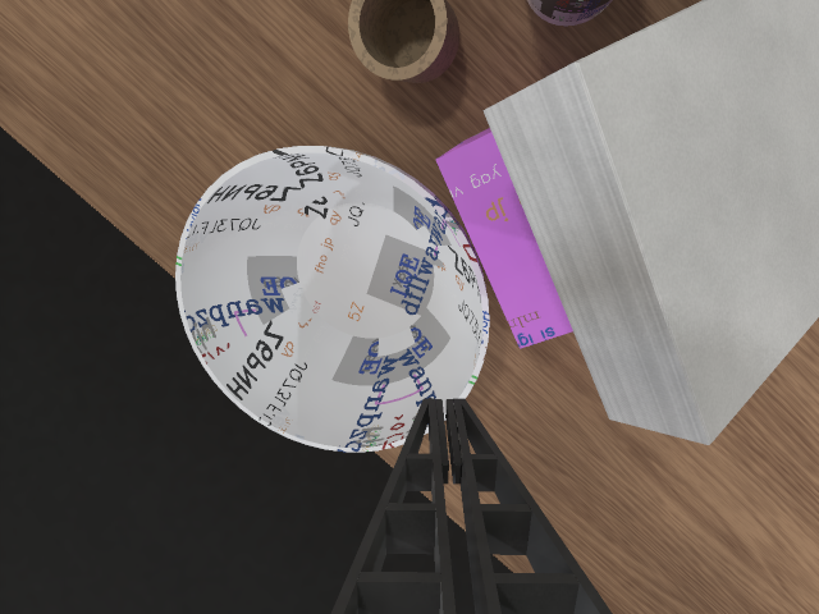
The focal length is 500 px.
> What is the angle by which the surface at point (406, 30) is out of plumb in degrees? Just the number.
90
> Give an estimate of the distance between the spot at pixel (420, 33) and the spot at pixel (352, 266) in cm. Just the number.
12.8
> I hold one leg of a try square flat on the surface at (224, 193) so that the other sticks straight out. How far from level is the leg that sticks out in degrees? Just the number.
10
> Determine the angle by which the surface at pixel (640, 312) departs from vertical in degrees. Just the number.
45
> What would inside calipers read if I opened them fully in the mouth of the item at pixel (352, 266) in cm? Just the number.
15.1
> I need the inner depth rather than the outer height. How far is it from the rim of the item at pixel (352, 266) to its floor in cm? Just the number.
6.6
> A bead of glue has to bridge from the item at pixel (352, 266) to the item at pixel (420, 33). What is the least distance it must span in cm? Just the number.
3.3
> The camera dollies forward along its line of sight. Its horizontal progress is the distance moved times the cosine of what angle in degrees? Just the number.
65
